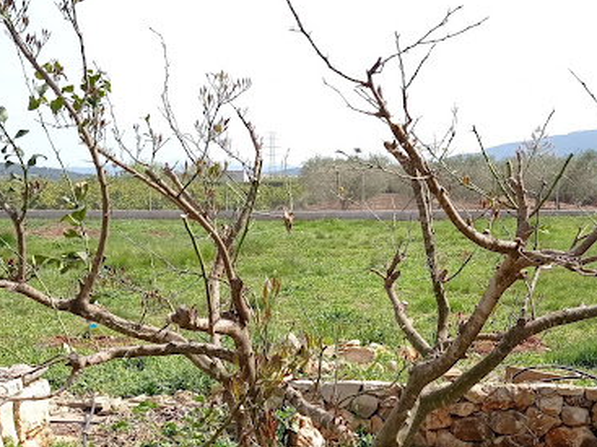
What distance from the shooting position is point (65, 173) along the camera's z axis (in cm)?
274

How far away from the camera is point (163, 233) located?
2115 cm

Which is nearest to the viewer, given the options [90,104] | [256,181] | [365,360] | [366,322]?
[90,104]

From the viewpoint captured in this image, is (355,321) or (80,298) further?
(355,321)

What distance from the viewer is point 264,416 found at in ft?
9.66

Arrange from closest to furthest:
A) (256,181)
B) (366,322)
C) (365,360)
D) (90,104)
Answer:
1. (90,104)
2. (256,181)
3. (365,360)
4. (366,322)

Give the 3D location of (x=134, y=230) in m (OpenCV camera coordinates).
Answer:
(-4.16, 0.19, 20.91)

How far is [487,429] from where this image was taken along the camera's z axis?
5874 mm

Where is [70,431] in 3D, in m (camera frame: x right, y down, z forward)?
(-1.65, 1.51, 5.88)

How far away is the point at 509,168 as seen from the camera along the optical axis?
2843mm

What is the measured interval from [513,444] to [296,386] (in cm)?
169

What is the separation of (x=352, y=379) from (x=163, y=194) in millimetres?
4224

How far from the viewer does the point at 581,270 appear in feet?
8.49

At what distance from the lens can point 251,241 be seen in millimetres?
18219

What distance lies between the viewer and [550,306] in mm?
11030

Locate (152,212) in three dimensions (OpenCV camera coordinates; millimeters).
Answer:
(-4873, -351, 27530)

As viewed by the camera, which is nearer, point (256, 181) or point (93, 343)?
point (256, 181)

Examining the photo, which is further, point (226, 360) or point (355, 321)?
point (355, 321)

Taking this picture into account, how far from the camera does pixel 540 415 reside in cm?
580

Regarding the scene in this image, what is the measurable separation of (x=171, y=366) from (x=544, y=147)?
4687 millimetres

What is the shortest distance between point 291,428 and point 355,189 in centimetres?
2526

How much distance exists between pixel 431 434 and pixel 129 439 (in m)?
2.20

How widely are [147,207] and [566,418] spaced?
26.1m
